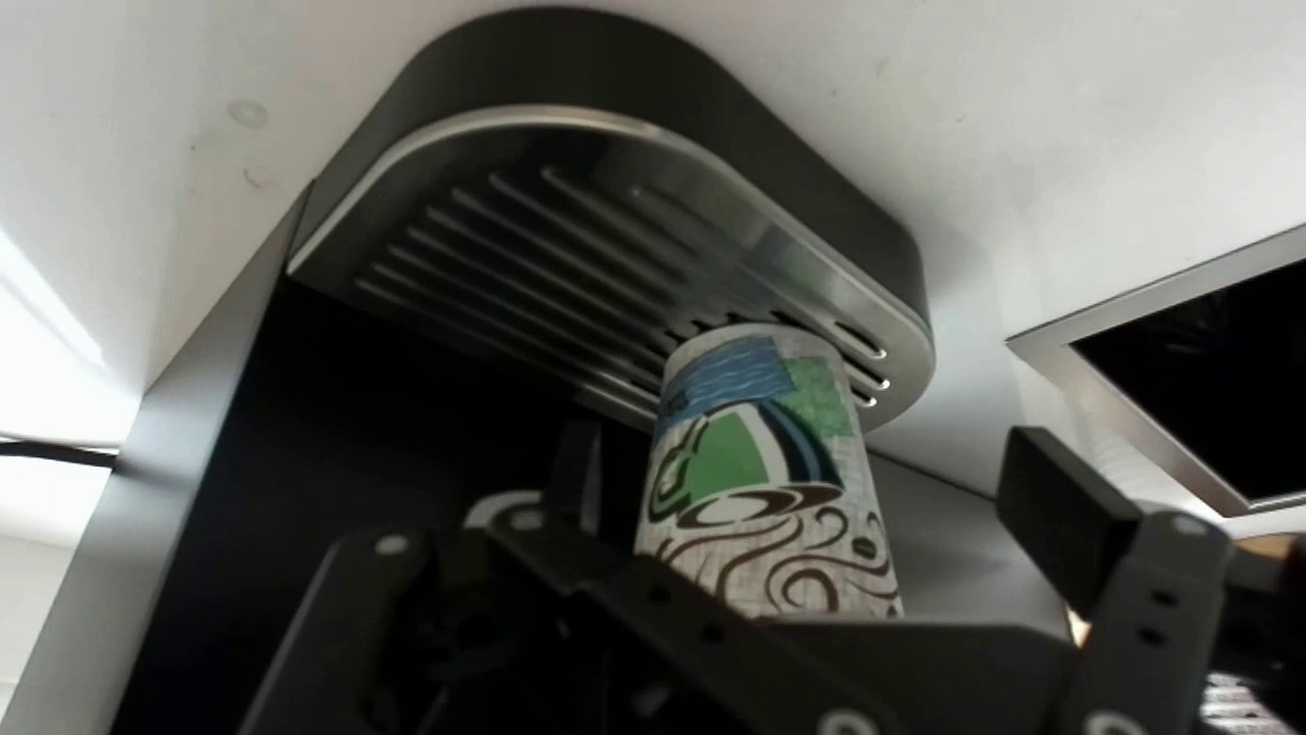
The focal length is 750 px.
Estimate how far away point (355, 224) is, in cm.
19.3
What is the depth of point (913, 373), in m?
0.249
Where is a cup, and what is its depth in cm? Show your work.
Location: (760, 460)
Opposite edges: (647, 467), (871, 472)
Size in pixels = √((871 - 647)² + (472 - 467)²) = 224 px
Physical size ≈ 6.2 cm
Depth = focal length × physical size / size in pixels = 750 × 6.2 / 224 = 20.8 cm
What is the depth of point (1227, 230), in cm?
24.1
